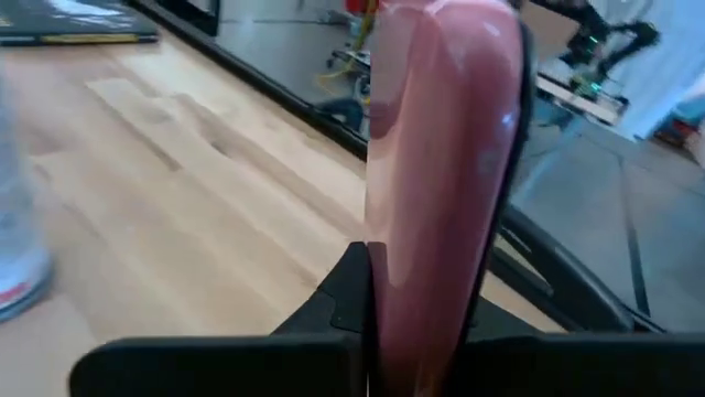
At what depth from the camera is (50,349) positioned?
0.19 m

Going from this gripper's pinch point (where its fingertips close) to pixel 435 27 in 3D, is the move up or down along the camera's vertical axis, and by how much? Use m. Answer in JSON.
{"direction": "up", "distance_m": 0.040}

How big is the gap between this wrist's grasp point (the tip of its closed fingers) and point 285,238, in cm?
20.7

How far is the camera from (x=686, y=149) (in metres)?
4.62

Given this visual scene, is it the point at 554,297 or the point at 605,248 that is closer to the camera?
the point at 554,297

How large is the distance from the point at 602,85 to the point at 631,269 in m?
1.12

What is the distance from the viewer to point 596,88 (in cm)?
203.2

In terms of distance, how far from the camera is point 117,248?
0.25 metres

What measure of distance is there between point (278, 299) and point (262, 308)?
0.044 feet

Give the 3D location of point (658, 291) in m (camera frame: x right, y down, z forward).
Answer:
(1.773, 0.527, 2.051)

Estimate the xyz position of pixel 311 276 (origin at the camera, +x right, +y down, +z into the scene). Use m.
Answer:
(-0.031, 0.060, 0.283)

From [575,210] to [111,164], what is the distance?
2.90 metres

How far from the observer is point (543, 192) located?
262.1 cm

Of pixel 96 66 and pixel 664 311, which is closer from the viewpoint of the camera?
pixel 96 66

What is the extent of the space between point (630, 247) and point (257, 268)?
2882mm

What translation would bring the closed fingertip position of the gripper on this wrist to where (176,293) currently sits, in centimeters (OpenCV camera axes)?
(-12.5, 4.3, 12.6)

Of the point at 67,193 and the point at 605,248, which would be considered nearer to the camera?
the point at 67,193

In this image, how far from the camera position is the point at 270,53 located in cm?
304.3

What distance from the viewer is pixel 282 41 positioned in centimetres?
338.2

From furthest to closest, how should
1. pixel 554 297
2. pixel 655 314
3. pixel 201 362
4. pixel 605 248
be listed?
1. pixel 605 248
2. pixel 655 314
3. pixel 554 297
4. pixel 201 362

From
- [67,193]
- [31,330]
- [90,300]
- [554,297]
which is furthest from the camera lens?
[554,297]

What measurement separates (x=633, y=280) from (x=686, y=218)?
69.49 inches

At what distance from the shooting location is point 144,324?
21.3 cm

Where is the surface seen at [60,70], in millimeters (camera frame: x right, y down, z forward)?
(-319, -143, 391)

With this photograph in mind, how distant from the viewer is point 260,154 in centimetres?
38.9

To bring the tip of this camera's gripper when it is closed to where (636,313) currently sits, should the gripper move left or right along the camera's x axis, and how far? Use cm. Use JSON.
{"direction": "right", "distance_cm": 26.4}

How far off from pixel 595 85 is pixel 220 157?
2367 millimetres
